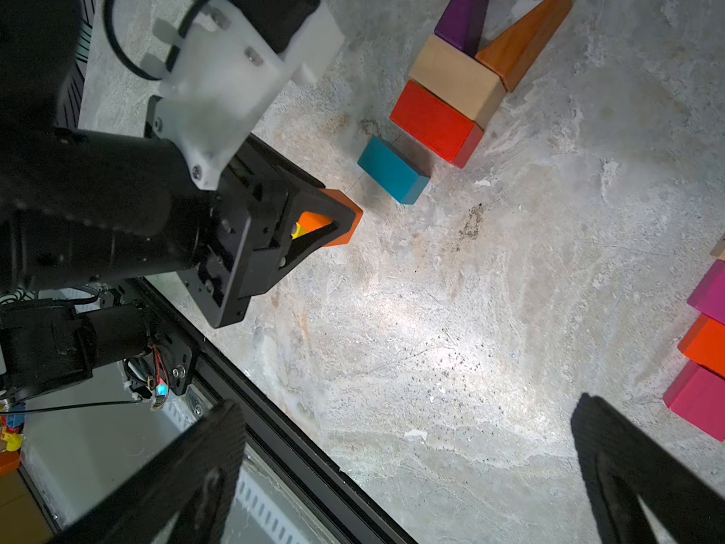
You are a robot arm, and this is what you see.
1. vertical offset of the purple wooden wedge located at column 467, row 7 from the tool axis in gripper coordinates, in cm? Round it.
Up by 12 centimetres.
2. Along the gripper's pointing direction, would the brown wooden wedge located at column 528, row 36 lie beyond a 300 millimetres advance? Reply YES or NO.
NO.
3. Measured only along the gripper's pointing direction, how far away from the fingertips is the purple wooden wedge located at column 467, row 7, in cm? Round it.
21 centimetres.
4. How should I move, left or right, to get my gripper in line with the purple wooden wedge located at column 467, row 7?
Right.
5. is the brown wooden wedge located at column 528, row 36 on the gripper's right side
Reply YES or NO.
YES.
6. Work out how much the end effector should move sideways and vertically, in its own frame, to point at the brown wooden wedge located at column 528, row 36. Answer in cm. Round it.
Right by 8 centimetres; up by 11 centimetres.
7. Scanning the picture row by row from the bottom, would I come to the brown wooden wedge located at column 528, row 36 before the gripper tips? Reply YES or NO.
NO.
